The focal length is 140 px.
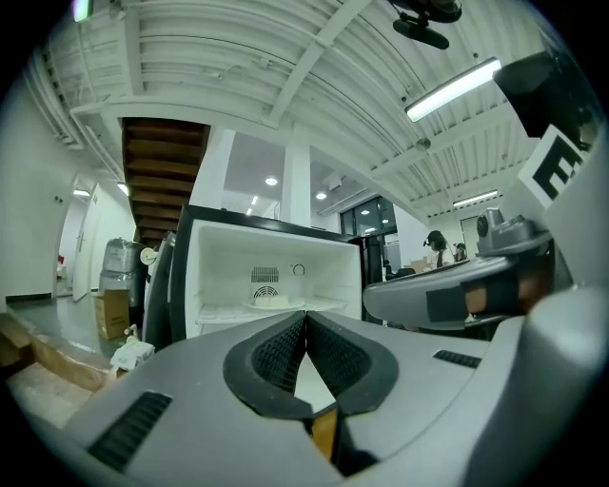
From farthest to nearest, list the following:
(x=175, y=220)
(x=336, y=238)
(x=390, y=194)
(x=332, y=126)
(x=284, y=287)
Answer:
(x=390, y=194) > (x=175, y=220) > (x=332, y=126) > (x=284, y=287) > (x=336, y=238)

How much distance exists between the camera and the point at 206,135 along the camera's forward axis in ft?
4.85

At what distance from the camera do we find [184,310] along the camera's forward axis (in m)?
0.17

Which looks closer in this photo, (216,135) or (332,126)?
(216,135)

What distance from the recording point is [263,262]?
1.518 feet

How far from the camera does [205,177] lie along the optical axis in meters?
1.22

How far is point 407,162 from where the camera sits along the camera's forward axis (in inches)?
77.51

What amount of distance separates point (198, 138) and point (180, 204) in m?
1.14

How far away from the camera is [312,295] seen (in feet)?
1.73

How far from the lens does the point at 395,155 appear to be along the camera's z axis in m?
2.11

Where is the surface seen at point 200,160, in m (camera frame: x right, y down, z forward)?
(-1.502, -1.172, 1.649)

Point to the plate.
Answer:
(292, 303)

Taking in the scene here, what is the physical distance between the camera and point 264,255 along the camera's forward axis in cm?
46.7

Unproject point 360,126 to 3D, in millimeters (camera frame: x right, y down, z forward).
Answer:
(777, -1635, 1647)

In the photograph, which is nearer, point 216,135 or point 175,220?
point 216,135

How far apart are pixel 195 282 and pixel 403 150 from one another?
3053mm

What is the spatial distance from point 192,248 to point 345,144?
2536 millimetres

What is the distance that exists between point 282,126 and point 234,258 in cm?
192.2
